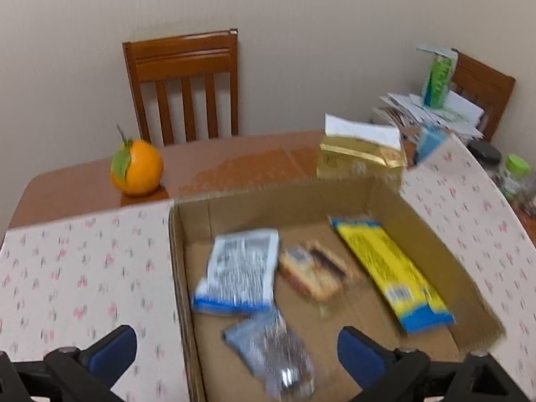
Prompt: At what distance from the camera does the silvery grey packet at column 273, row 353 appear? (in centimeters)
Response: About 26.1 cm.

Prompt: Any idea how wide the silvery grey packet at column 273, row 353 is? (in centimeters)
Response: About 4.9 cm.

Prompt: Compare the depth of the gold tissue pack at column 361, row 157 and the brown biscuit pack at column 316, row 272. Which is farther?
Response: The gold tissue pack.

